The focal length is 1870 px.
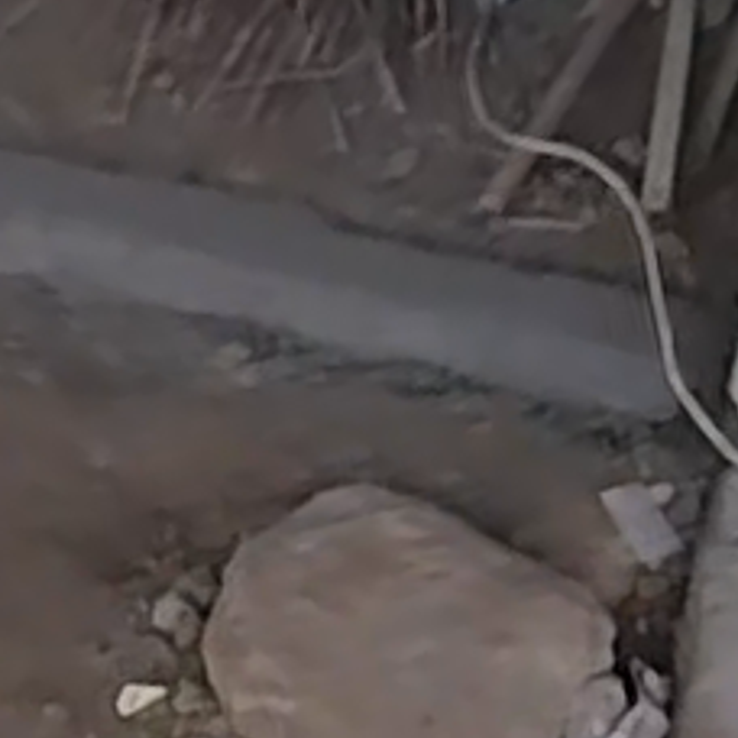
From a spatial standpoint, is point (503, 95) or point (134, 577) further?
point (503, 95)

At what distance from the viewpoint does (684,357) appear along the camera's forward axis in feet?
6.508

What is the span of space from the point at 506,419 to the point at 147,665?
475mm

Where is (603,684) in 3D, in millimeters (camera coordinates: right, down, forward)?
(215, 289, 1702)

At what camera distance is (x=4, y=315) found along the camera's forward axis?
214.7 centimetres

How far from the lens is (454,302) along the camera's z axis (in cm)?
204.3

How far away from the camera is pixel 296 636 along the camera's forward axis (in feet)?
5.416

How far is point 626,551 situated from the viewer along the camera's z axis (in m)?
1.810

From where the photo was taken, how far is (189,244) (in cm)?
210.3

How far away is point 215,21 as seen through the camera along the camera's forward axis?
2.312 metres

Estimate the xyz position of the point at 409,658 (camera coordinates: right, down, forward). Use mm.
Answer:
(36, 260, 1670)

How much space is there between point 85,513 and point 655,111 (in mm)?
859

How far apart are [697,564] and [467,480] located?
24.4 centimetres

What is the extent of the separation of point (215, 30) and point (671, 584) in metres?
0.917

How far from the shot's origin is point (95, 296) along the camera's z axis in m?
2.131

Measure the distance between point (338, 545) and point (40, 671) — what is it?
0.310 meters

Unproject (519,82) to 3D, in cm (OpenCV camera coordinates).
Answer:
(17.7, -33.6, 223.7)

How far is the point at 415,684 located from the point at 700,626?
0.983 feet

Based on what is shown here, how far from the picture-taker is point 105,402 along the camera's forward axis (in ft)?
6.222

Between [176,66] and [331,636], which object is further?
[176,66]

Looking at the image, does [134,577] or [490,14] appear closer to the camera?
[134,577]
